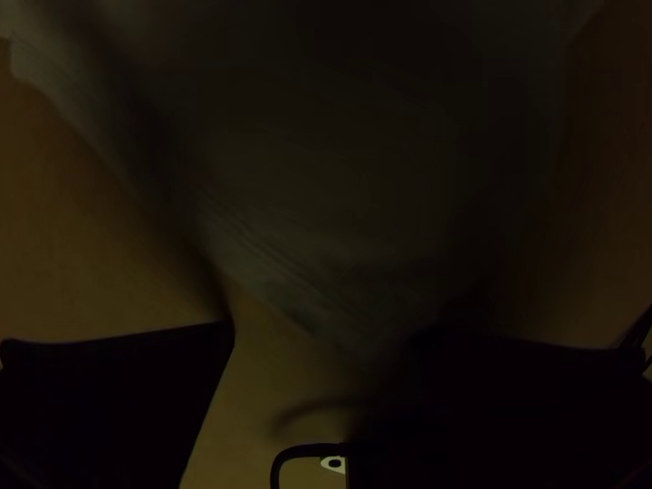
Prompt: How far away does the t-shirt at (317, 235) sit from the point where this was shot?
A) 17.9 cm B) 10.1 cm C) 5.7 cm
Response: B) 10.1 cm

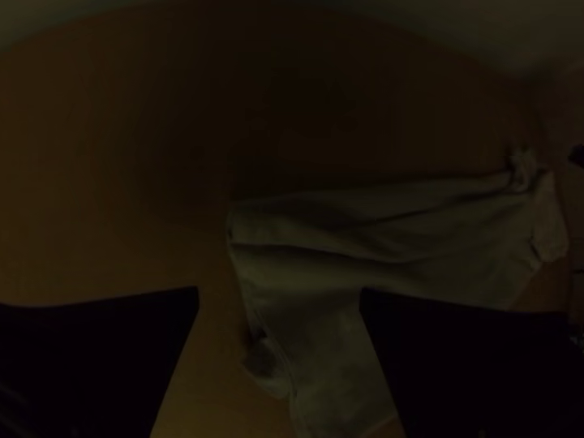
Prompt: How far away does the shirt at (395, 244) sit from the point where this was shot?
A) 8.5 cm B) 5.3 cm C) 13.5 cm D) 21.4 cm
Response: D) 21.4 cm

